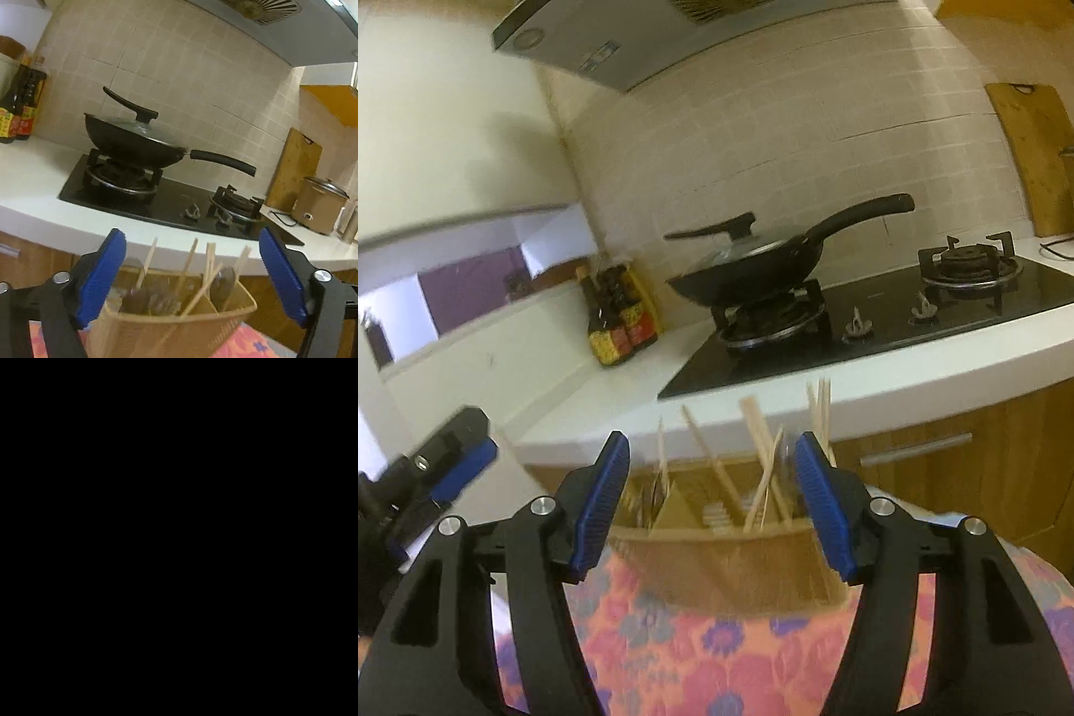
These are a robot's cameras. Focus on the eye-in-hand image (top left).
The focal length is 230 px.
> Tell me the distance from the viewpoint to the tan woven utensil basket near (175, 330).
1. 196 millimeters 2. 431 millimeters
1
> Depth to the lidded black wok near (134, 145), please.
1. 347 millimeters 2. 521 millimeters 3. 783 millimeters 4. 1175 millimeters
2
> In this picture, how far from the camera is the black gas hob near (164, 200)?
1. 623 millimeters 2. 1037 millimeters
1
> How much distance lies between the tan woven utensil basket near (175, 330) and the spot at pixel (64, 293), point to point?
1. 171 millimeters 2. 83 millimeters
1
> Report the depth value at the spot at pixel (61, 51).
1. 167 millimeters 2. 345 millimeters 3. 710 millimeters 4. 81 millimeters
3
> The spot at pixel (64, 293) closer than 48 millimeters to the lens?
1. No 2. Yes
1
